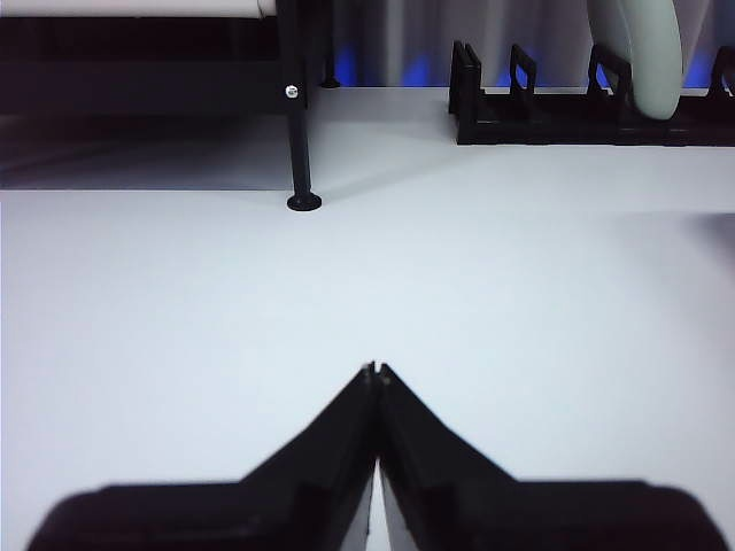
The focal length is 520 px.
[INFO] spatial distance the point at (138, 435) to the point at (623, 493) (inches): 10
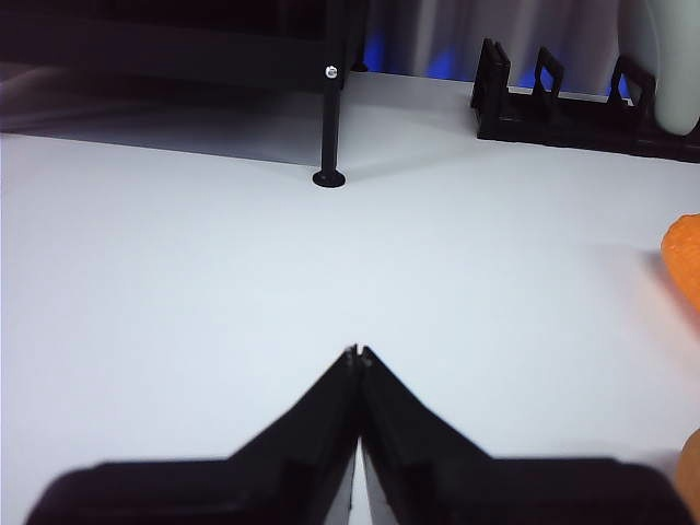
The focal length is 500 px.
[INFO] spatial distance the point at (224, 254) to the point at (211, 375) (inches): 4
